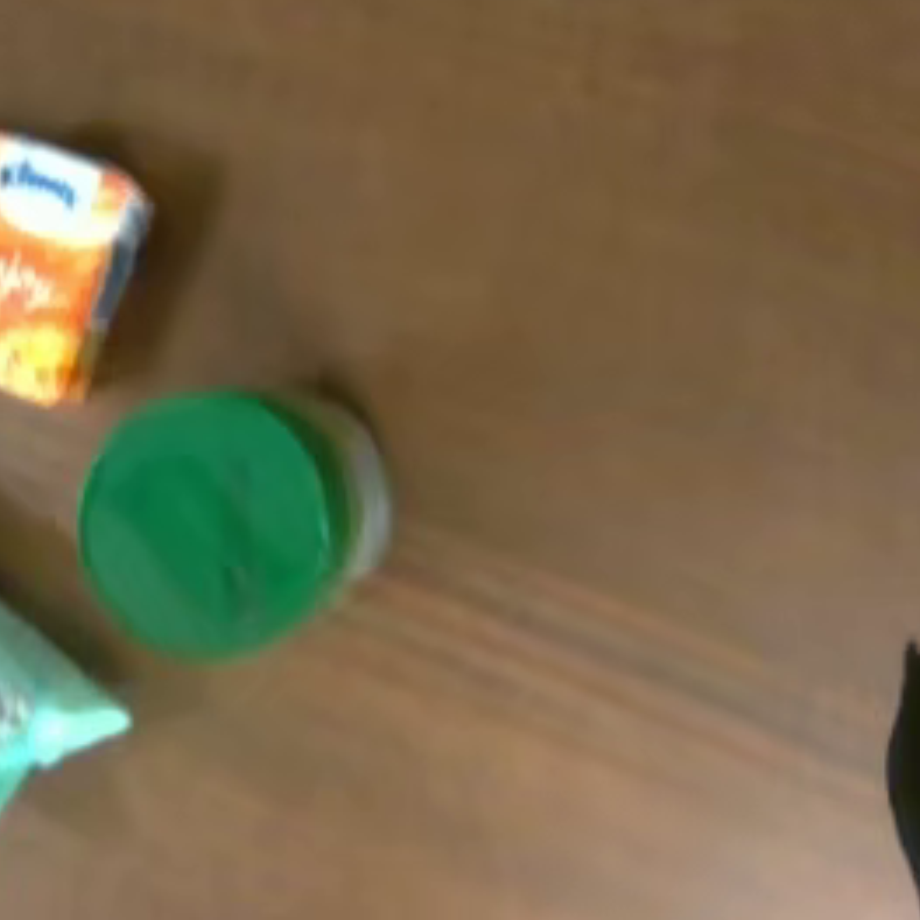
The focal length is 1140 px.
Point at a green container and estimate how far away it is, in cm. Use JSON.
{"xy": [232, 494], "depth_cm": 27.6}
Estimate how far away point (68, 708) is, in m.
0.34
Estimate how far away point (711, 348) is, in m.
0.33
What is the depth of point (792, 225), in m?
0.33
